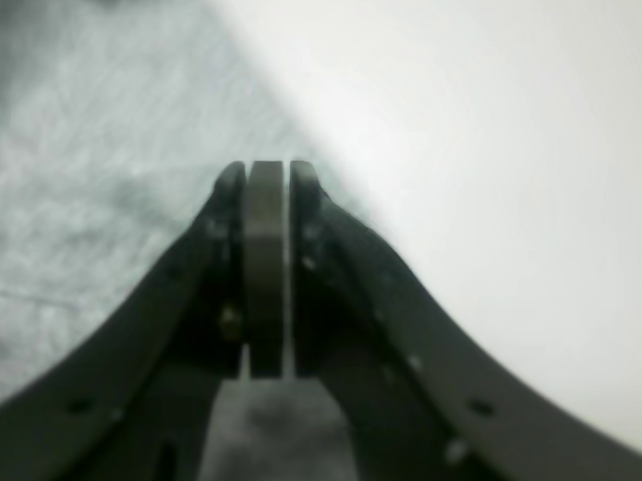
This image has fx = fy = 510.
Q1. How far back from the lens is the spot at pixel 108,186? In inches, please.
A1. 5.8 in

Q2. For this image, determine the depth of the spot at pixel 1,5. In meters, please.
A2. 0.147 m

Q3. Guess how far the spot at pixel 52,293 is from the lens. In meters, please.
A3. 0.146 m

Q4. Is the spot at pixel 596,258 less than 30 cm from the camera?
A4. yes

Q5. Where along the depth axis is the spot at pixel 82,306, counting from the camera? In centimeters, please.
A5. 14.6 cm

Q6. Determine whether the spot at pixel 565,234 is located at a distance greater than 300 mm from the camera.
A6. no

